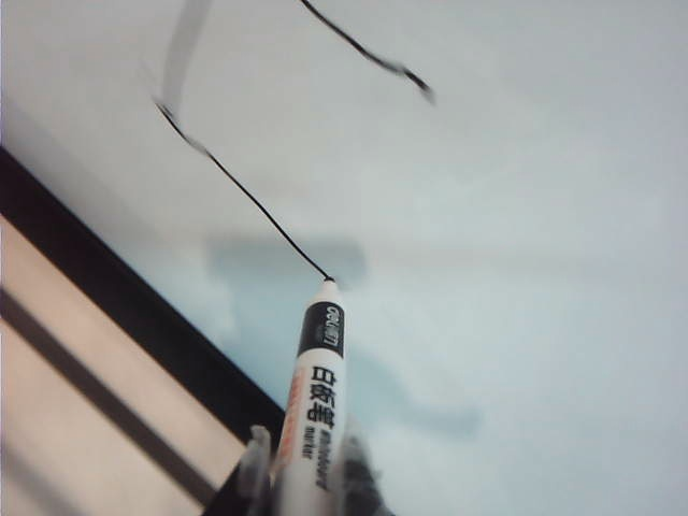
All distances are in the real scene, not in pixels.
1. I'd like to know the distance between point 72,104 and point 80,108.
0.006 m
2. Estimate the true distance between point 81,109 and point 190,39.
0.082 m
3. I want to know how far point 70,95 is from point 177,37.
0.077 m
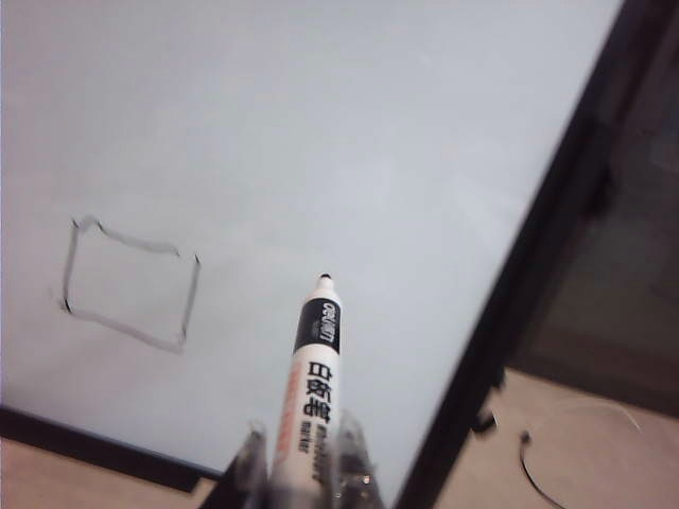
4. I'd like to know the distance between point 619,491 and the whiteboard at 318,128.
1.877 m
5. Estimate the true distance between point 570,30 and the rectangle at 129,283.
0.444 m
6. I want to know how far point 647,442 is from point 609,410.
0.190 m
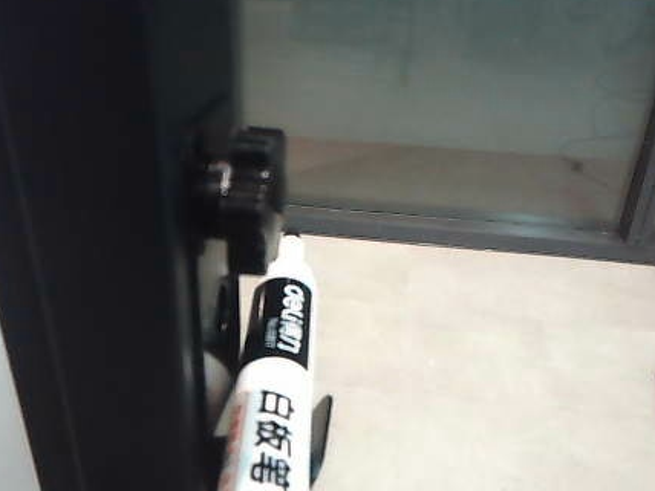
7. I'd like to know the distance between the black knob at 247,178 and point 594,138.
1.777 m
8. Estimate the true distance between point 208,396 and point 107,306.
0.025 m
9. I want to know how far point 378,239 is from point 536,303.
0.459 m
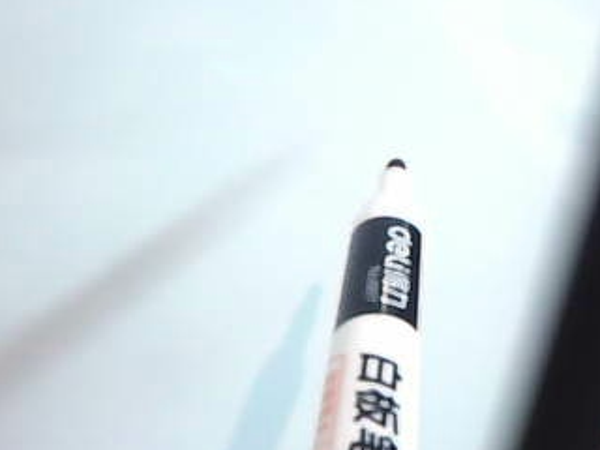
10. I'd like to know the distance between the pen at 368,392 and point 308,72.
0.151 m
11. Estimate the true distance between point 212,15 and point 297,424.
0.145 m
12. I want to know how far point 240,177 is from point 134,179.
0.031 m
